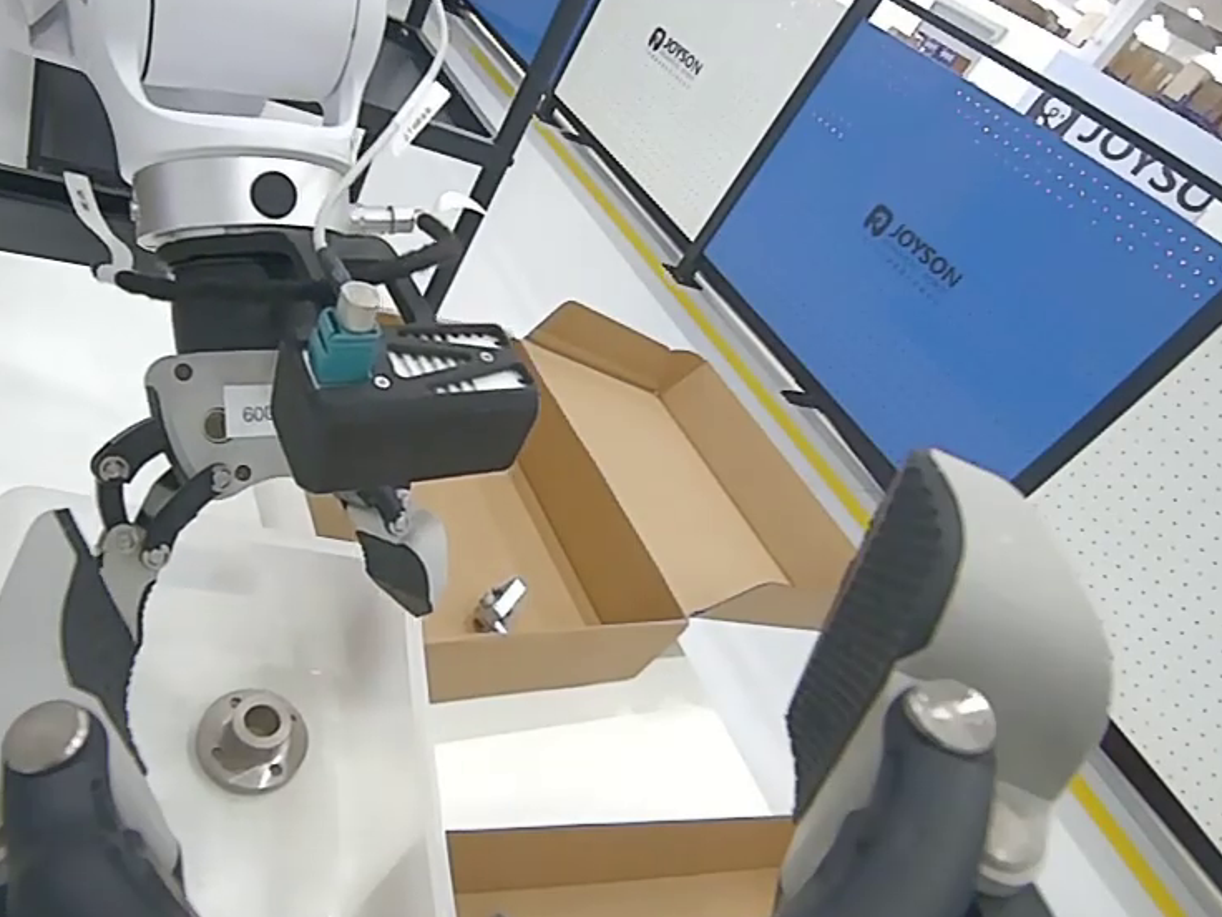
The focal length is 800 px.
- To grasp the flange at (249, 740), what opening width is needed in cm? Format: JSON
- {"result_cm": 5.3}
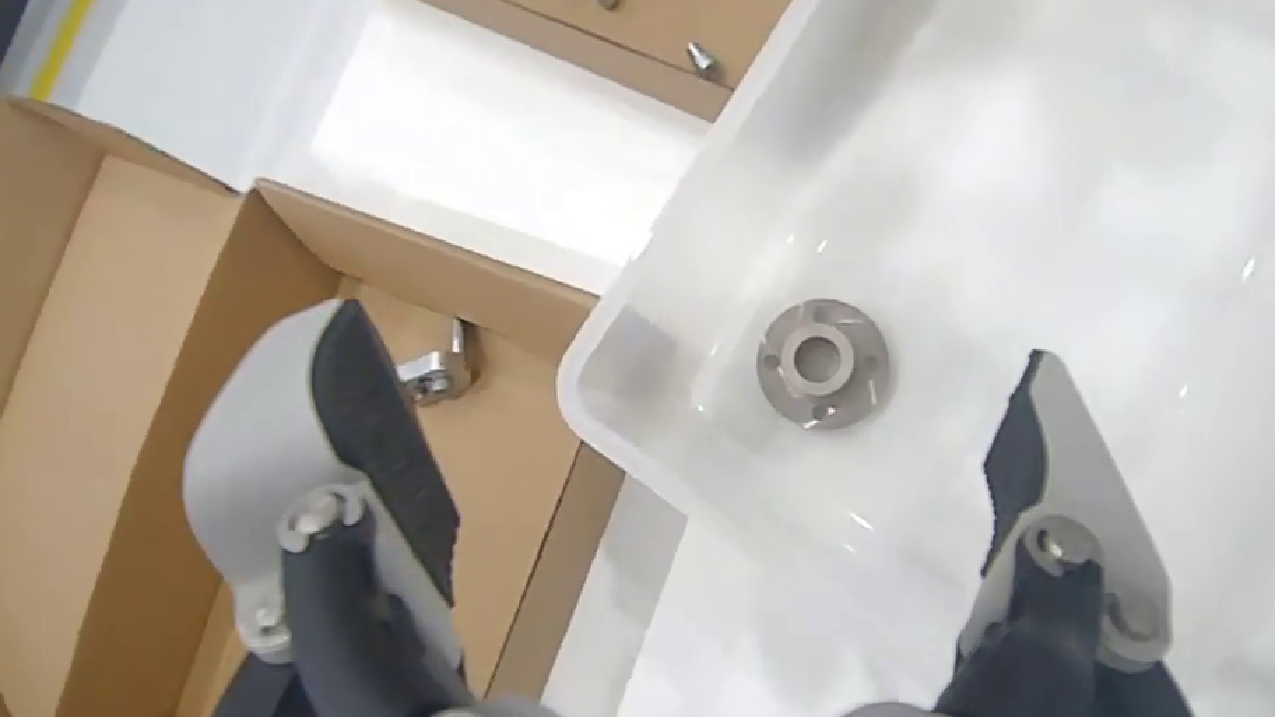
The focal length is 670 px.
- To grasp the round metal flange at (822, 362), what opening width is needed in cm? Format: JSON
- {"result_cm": 5.4}
